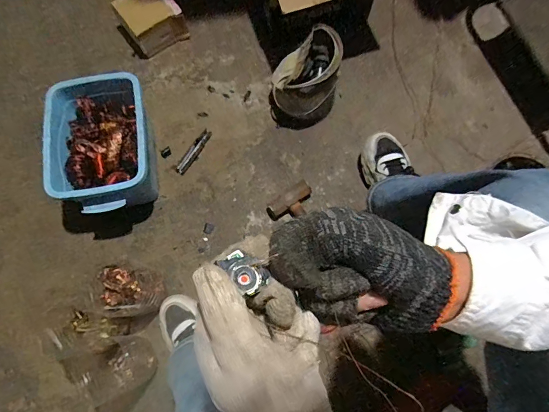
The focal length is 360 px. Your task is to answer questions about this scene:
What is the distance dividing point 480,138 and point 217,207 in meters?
0.641

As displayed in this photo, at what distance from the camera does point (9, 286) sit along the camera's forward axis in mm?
778

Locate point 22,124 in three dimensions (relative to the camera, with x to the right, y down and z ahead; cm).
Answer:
(-60.8, -19.7, 86.3)

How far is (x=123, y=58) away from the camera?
0.931 m

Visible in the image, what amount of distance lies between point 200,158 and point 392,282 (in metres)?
0.705

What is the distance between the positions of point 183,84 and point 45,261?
52.3 centimetres

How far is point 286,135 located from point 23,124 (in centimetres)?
63.3

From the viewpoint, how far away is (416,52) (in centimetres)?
89.4

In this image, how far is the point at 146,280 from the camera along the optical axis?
70.0 cm

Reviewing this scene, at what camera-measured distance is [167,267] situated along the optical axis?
790 mm

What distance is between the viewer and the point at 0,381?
2.396ft

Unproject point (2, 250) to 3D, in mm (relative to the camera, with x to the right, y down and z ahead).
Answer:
(-607, 99, 799)

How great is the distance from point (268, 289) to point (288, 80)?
682 millimetres

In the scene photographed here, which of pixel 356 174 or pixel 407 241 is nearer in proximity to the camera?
pixel 407 241

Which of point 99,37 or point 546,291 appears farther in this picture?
point 99,37

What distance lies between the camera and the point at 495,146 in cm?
83.1

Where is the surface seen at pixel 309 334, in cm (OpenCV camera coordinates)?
(2.3, 8.3, 23.0)

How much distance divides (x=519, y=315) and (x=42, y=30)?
120.8 centimetres

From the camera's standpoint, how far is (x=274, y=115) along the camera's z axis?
88.3 centimetres

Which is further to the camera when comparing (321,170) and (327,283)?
(321,170)

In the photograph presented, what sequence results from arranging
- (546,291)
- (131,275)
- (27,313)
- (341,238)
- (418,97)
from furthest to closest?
(418,97)
(27,313)
(131,275)
(546,291)
(341,238)

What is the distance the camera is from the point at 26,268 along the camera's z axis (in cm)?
78.3

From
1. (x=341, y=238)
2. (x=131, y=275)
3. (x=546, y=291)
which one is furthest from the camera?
(x=131, y=275)
